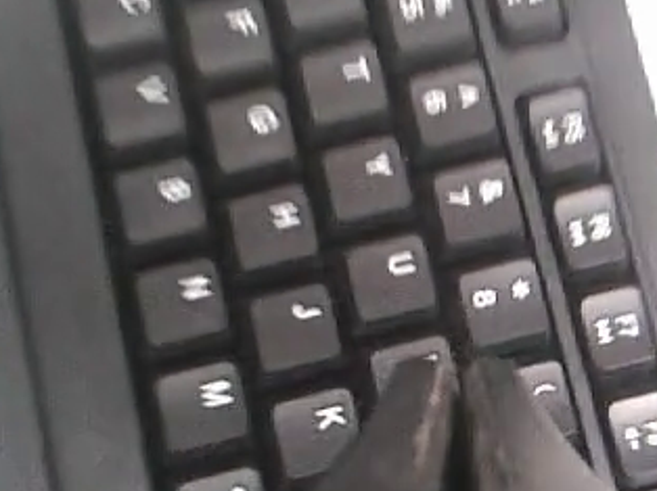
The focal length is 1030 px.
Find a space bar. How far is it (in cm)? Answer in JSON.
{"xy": [95, 435], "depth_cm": 18.3}
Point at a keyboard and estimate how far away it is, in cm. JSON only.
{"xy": [270, 90], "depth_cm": 19.3}
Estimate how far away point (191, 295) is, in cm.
18.6
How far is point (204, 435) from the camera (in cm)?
18.2
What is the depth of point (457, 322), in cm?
18.8
